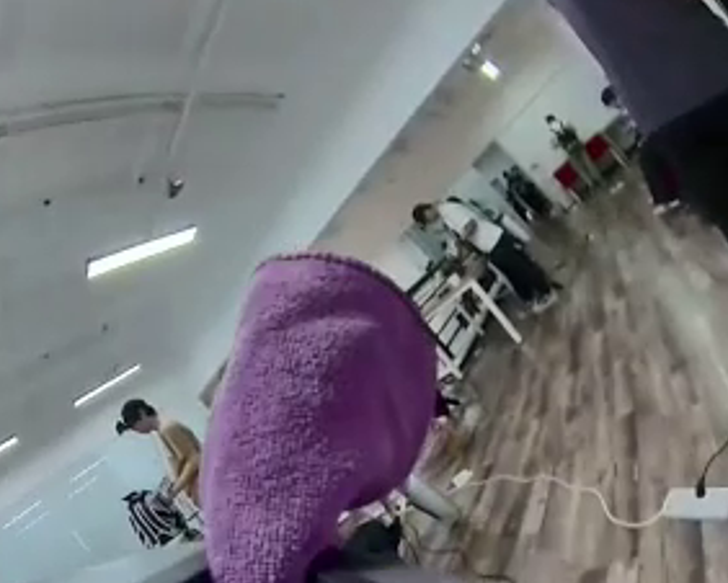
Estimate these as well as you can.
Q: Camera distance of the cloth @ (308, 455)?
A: roughly 3.6 in
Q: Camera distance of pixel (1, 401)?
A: roughly 147.6 in
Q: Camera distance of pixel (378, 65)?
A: roughly 137.6 in
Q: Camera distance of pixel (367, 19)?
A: roughly 132.1 in
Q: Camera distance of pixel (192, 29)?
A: roughly 99.5 in
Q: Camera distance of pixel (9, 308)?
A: roughly 118.0 in
